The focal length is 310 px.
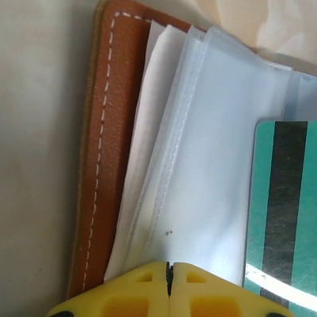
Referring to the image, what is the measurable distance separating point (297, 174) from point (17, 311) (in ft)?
0.32

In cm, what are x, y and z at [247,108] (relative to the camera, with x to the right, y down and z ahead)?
(3.0, -1.7, 10.4)

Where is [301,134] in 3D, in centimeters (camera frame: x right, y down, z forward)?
(5.1, -0.9, 11.0)

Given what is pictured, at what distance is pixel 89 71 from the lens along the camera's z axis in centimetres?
6.8

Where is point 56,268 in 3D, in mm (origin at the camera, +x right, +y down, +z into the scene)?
(-24, 26, 73)

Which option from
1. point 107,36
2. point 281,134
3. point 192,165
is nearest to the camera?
point 107,36

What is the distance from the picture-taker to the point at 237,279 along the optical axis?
0.12m

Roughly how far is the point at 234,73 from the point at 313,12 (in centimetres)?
7.2

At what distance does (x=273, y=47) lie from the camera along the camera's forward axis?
0.12 m

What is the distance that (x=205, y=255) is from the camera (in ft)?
0.34

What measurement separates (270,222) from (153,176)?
2.44 inches

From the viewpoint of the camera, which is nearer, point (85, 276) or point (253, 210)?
point (85, 276)

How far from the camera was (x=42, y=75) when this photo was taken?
0.204 feet

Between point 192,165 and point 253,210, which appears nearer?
point 192,165

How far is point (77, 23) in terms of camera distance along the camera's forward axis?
0.07 meters

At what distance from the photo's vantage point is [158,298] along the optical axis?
6.8 centimetres

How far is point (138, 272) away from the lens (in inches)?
3.21

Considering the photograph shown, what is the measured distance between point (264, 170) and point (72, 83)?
0.08 metres

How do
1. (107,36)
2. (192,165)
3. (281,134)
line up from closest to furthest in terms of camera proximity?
(107,36) → (192,165) → (281,134)

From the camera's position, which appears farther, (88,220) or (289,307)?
(289,307)

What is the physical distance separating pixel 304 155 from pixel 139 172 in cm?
6.7

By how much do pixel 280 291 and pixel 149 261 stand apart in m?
0.07

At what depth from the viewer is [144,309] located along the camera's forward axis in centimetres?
7.0
